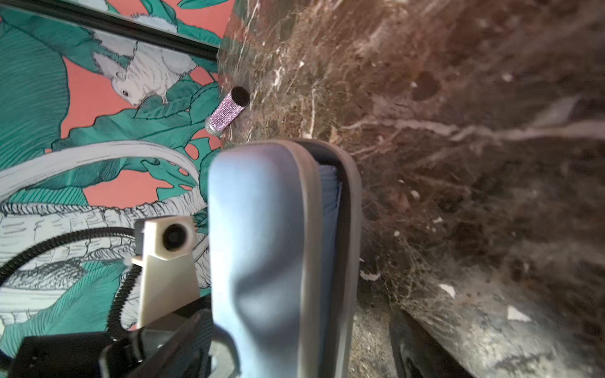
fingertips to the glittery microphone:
119 mm left, then 58 mm up, then 355 mm forward
